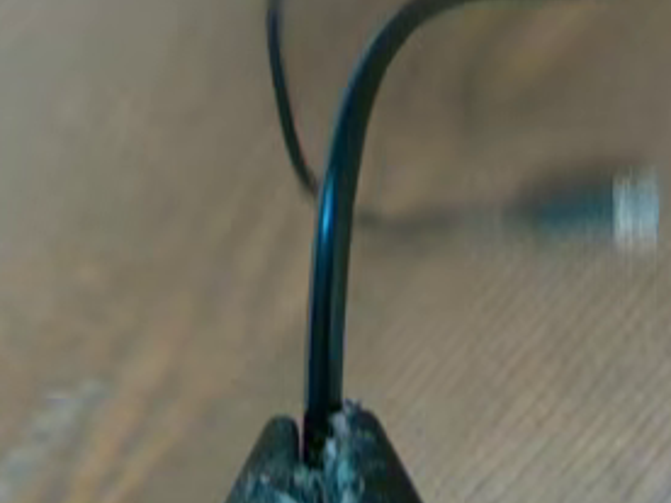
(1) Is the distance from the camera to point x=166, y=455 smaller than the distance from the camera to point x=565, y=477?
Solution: No.
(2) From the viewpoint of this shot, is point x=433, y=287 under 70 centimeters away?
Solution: Yes.
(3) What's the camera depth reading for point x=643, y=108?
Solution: ~26.7 centimeters.
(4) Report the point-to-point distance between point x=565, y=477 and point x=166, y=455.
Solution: ~14.9 centimeters.
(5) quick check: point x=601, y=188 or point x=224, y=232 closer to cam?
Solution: Point x=601, y=188.
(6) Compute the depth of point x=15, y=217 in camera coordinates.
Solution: ~35.3 centimeters.
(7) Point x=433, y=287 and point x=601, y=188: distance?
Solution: ~6.6 centimeters.
